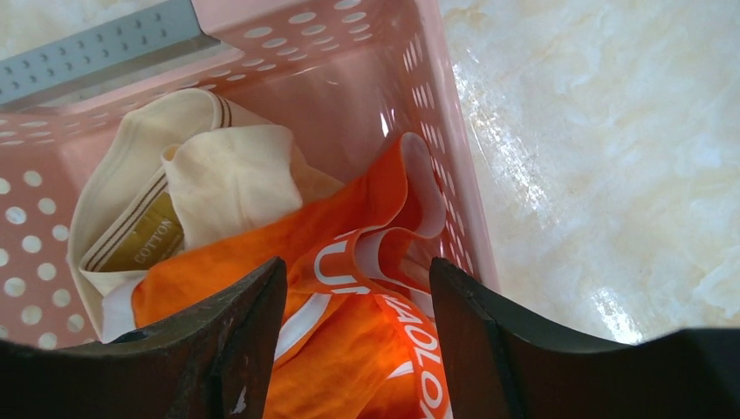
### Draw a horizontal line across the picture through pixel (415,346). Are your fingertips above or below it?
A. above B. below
A.

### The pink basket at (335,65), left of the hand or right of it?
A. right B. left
B.

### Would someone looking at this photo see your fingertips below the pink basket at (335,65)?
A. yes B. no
A.

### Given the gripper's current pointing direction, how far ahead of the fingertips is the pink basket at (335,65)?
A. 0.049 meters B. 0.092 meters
B.

